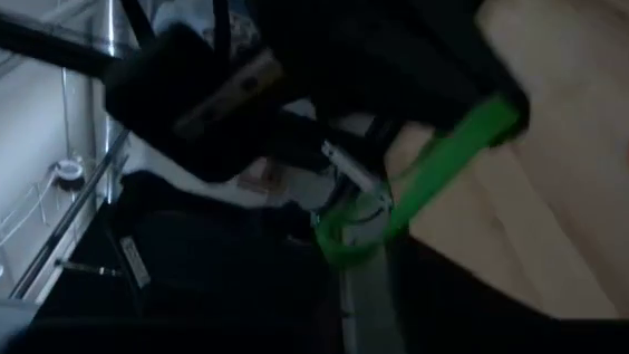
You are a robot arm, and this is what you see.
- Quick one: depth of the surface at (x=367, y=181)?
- Around 0.575 metres.
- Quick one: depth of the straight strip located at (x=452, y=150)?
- Around 0.082 metres.
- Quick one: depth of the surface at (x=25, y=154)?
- Around 3.773 metres.
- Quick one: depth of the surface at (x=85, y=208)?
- Around 4.326 metres.
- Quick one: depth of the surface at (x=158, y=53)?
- Around 0.131 metres.
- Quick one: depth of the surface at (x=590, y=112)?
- Around 0.277 metres.
